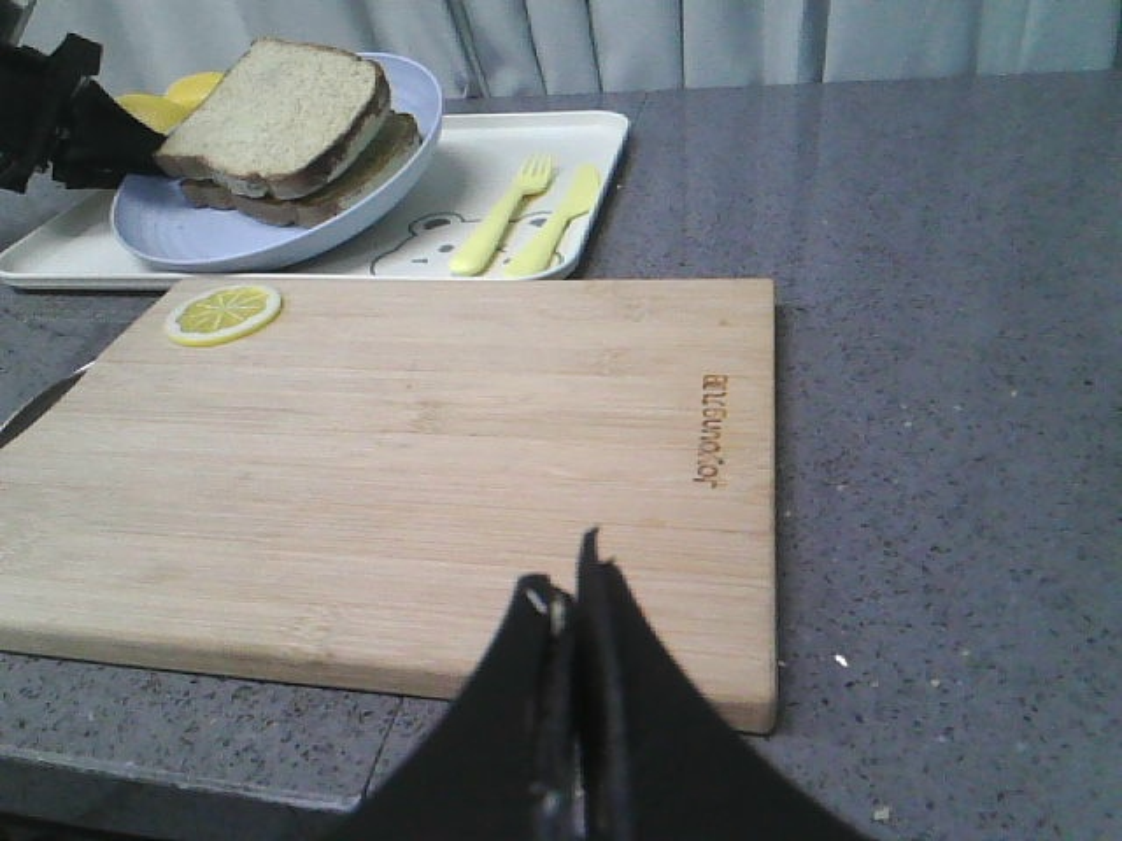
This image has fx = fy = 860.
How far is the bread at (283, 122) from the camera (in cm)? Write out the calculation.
Physical size ≈ 11.7 cm
Endpoints: (225, 188), (347, 53)
Apparent size = √((347 − 225)² + (188 − 53)²) = 182 px
Depth = focal length × physical size ÷ apparent size = 860 × 11.7 ÷ 182 = 55.3 cm
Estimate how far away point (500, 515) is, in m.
0.313
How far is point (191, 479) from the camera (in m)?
0.349
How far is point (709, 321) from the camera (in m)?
0.403
